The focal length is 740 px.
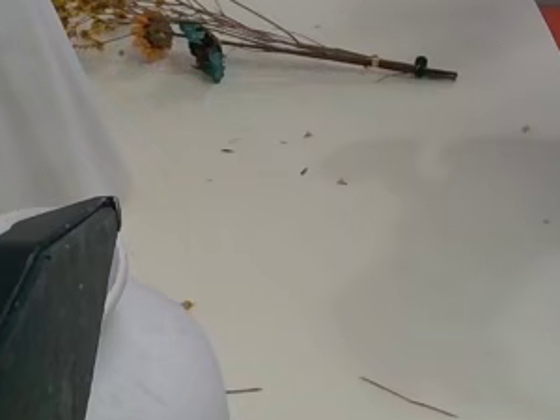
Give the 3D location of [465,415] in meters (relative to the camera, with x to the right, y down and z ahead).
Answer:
(0.070, 0.077, 0.280)

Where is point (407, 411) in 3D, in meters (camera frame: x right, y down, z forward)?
(0.049, 0.077, 0.284)

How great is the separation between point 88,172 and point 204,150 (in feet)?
0.25

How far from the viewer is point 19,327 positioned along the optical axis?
0.231ft

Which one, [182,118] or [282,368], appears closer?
[282,368]

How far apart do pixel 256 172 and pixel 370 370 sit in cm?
14.4

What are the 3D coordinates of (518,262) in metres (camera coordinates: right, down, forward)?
(0.110, 0.024, 0.338)

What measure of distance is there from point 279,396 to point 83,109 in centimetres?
17.1

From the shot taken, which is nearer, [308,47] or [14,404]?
[14,404]

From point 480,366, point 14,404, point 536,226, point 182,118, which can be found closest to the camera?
point 14,404

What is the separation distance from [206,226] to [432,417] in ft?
0.49

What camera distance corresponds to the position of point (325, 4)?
55.0 cm

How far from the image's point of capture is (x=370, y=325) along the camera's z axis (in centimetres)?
31.7

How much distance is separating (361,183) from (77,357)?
1.019 ft

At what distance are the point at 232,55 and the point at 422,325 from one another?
0.865ft

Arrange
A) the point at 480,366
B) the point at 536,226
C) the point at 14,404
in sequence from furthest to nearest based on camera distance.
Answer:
1. the point at 536,226
2. the point at 480,366
3. the point at 14,404

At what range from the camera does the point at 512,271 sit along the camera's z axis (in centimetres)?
33.3

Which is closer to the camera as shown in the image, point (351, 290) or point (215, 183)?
point (351, 290)

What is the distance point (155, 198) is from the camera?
39.4 cm

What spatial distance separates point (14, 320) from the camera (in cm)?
7.0

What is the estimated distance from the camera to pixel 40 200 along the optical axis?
1.175 ft

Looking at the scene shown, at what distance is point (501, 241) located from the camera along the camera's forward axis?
34.9 centimetres

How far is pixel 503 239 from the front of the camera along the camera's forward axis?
35.0 centimetres
